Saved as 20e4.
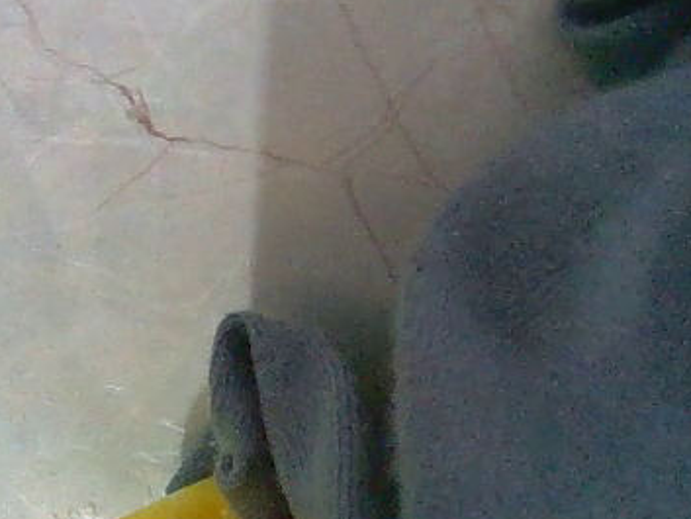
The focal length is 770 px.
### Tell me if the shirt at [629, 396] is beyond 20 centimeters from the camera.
no

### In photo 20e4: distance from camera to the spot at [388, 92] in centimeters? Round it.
7 centimeters

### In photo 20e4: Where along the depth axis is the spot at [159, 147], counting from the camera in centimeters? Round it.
7 centimeters

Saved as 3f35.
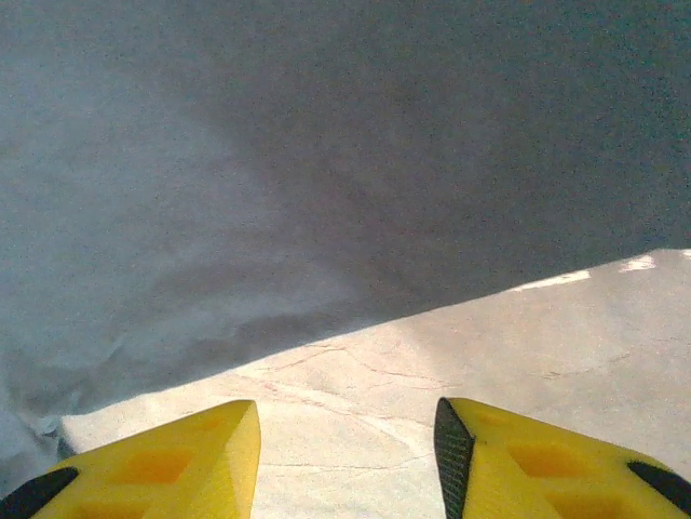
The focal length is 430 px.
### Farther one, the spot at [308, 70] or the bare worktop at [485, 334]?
the bare worktop at [485, 334]

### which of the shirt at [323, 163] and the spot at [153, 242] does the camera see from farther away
the spot at [153, 242]

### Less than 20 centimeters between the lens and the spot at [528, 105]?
yes

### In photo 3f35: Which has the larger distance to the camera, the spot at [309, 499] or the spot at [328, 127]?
the spot at [309, 499]

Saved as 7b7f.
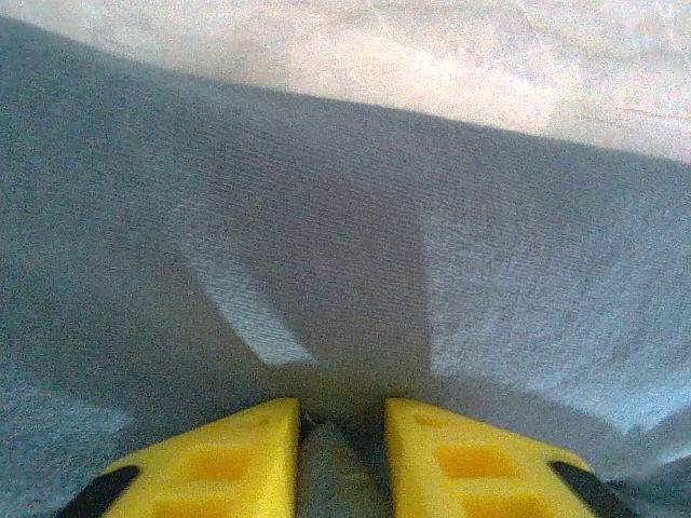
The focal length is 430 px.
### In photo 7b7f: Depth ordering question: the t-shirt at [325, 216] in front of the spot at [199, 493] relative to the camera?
no

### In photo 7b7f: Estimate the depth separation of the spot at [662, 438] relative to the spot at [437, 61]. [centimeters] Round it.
3 centimeters

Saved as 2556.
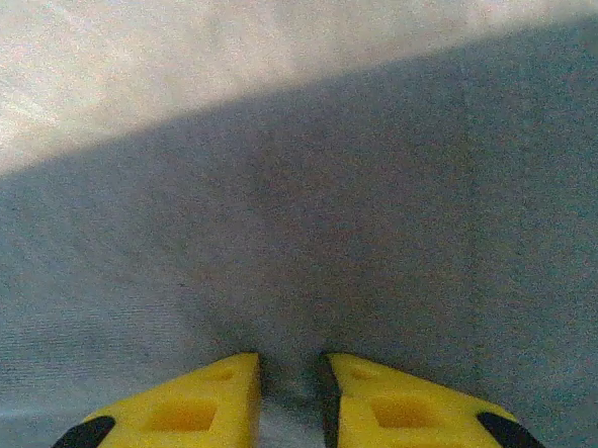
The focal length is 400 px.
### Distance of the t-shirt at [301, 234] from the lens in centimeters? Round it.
8 centimeters

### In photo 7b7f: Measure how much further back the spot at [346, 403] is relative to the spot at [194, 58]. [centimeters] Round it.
2 centimeters

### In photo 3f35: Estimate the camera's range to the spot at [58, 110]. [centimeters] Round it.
17 centimeters

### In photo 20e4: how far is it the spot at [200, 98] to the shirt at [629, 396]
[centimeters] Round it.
4 centimeters

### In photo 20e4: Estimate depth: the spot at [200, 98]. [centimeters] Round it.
7 centimeters

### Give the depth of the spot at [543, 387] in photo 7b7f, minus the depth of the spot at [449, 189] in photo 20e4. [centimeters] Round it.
3 centimeters

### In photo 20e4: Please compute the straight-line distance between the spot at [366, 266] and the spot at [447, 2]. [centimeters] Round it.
3 centimeters

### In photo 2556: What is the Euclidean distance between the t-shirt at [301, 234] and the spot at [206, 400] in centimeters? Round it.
3 centimeters

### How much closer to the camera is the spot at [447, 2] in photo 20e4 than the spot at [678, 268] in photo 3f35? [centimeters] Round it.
5 centimeters

